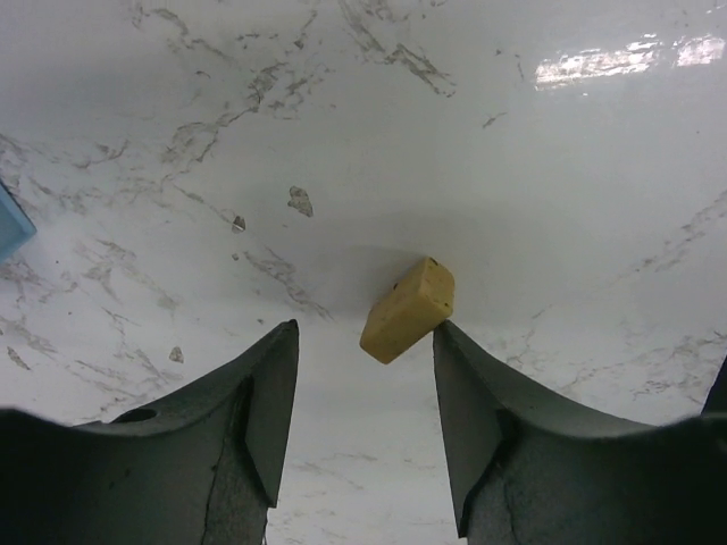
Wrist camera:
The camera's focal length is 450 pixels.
the light blue bin @ (16, 227) along-axis distance ahead of gripper - 4 cm
the light blue bin @ (16, 227) left-right relation to gripper - left
